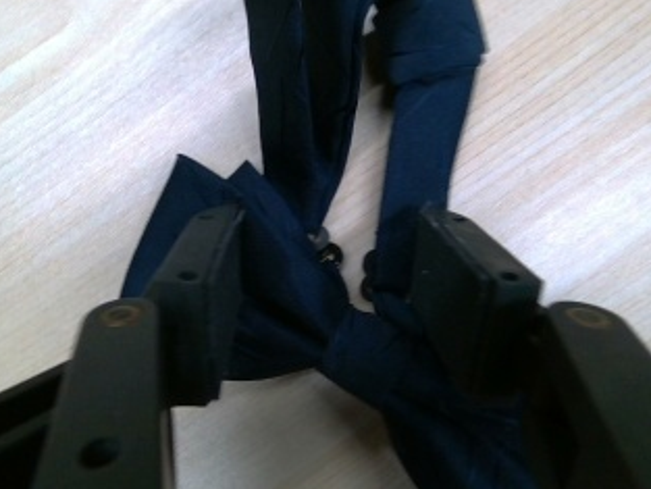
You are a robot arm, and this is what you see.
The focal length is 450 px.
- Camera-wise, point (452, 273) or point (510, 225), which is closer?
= point (452, 273)
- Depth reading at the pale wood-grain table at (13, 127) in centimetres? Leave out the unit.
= 10.7
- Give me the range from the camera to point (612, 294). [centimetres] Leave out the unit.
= 11.7
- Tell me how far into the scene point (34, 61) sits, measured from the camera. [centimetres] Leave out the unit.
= 10.7
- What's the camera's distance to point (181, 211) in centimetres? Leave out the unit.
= 10.0
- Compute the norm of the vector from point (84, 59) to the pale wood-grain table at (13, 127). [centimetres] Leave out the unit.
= 2.5
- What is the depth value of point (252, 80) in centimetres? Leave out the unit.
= 11.0
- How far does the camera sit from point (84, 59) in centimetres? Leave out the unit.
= 10.7
